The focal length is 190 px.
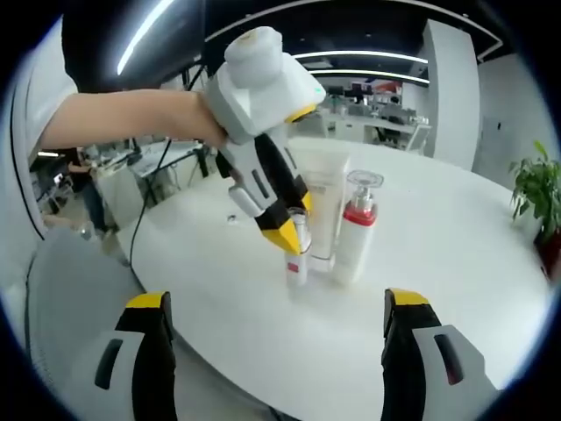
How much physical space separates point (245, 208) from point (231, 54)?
12.1 cm

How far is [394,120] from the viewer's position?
7.579 feet

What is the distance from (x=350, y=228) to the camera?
19.8cm

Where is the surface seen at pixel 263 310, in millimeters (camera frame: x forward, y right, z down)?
(235, -19, 138)

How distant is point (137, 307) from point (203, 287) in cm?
22.2

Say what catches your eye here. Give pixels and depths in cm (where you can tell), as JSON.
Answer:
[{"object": "small bottle", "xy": [298, 273], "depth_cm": 22.6}, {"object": "white table", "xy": [456, 263]}, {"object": "tube", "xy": [323, 206], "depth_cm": 22.2}]

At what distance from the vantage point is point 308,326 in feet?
0.678

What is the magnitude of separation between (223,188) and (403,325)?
23.64 inches

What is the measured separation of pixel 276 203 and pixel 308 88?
102 mm

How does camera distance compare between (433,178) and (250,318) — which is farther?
(433,178)

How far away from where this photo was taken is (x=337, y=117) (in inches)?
100.00

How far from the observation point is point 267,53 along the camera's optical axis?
0.083 metres

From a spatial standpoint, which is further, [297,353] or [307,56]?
[307,56]

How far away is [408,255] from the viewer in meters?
0.276

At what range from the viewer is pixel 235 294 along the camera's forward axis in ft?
0.853

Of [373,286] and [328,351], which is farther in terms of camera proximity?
[373,286]

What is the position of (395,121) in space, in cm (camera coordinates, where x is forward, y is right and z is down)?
(227.9, 190.2, -144.5)

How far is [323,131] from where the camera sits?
1851mm
